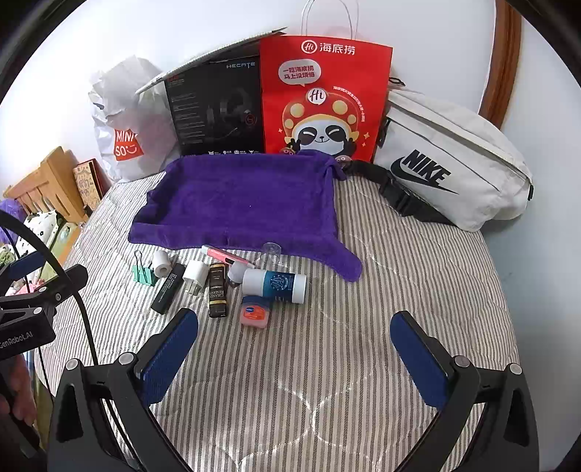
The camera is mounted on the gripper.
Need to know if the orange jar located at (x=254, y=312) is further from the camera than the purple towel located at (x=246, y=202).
nope

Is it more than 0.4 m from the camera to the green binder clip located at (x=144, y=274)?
nope

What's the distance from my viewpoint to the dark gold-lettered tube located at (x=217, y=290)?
roughly 0.276 m

